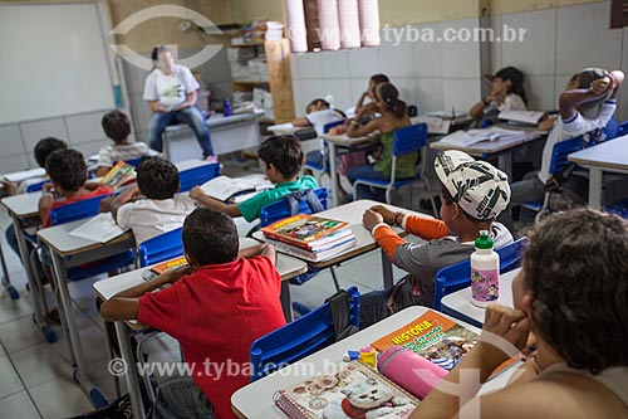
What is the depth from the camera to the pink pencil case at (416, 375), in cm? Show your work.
Opposite edges: (382, 352), (435, 386)
Actual span across the view: about 14.1 cm
Span in the image = sqrt((435 - 382)^2 + (386 - 352)^2) = 63 px
Focal length: about 590 px
Depth = focal length * actual span / span in the image = 590 * 14.1 / 63 = 132.0 cm
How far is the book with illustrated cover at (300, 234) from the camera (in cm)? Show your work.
Opposite edges: (261, 230), (350, 231)
Actual span across the view: about 35.7 cm
Span in the image = sqrt((350 - 261)^2 + (231 - 230)^2) = 89 px
Depth = focal length * actual span / span in the image = 590 * 35.7 / 89 = 236.7 cm
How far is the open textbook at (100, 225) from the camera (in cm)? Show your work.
Opposite edges: (70, 235), (111, 213)
Actual span across the view: about 22.6 cm
Span in the image = sqrt((111 - 70)^2 + (235 - 213)^2) = 47 px
Depth = focal length * actual span / span in the image = 590 * 22.6 / 47 = 283.7 cm
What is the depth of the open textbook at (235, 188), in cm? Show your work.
Opposite edges: (201, 188), (273, 185)
Actual span across the view: about 37.9 cm
Span in the image = sqrt((273 - 201)^2 + (188 - 185)^2) = 72 px
Depth = focal length * actual span / span in the image = 590 * 37.9 / 72 = 310.6 cm
